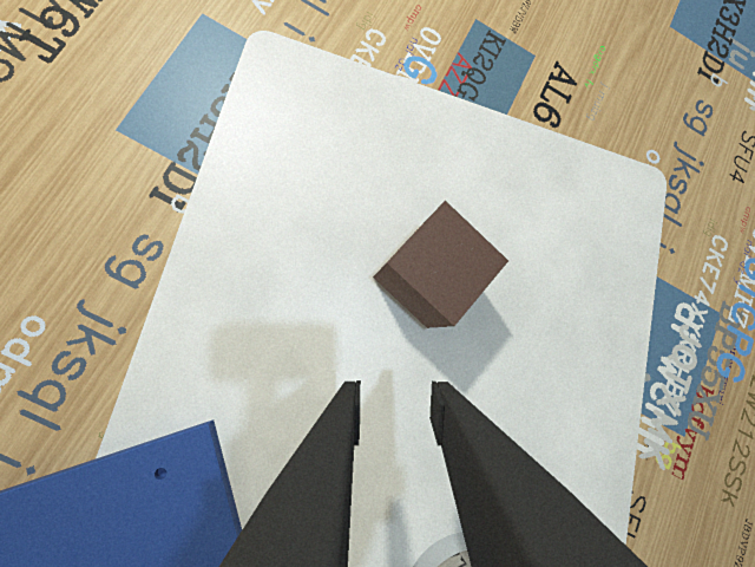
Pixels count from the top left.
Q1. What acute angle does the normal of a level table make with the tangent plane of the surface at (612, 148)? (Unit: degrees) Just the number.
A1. 89

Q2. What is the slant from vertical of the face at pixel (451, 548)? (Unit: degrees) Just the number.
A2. 0

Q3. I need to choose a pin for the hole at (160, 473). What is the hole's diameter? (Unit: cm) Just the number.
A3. 0.5

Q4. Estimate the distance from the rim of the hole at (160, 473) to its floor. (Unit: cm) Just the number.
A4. 0.4

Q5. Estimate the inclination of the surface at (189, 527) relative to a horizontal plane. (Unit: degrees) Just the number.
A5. 0

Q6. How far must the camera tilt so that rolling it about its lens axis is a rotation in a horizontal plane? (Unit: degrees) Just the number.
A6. 12

